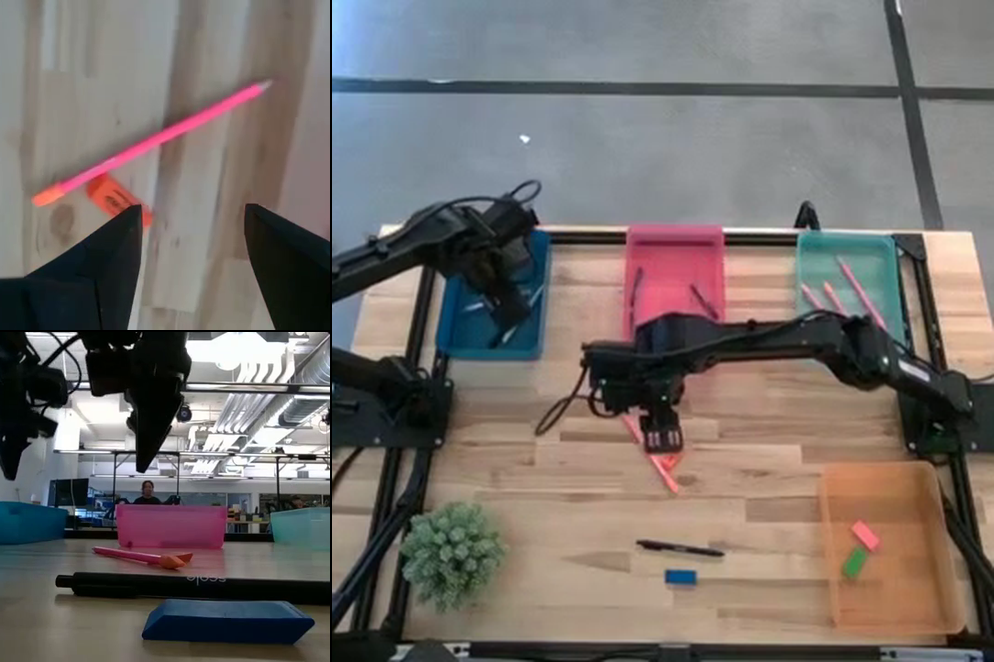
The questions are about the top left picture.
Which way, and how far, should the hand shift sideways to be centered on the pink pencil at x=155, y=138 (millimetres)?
left 20 mm

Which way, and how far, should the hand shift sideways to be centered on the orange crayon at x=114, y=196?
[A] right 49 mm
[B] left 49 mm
B

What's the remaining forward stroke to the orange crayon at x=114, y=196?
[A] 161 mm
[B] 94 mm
B

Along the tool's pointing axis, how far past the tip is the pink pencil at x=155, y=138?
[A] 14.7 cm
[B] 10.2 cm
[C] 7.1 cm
B

